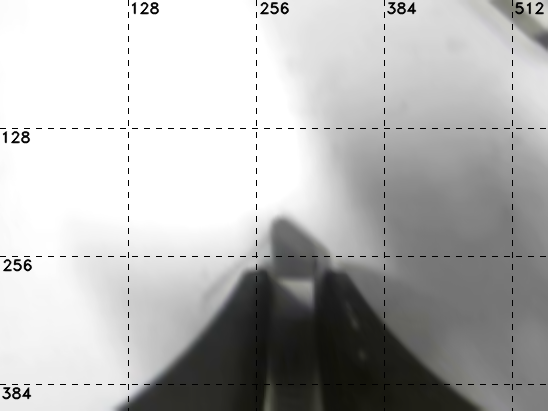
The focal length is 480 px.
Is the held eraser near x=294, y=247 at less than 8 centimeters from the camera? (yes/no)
No
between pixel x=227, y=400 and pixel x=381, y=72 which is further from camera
Pixel x=381, y=72
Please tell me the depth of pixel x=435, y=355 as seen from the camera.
12.7 centimeters
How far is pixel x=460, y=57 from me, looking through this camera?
11.3 centimeters
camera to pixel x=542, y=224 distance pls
11.7 centimeters
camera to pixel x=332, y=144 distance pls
12.0 centimeters
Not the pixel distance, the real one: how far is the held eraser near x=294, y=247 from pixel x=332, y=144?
2.7 centimeters
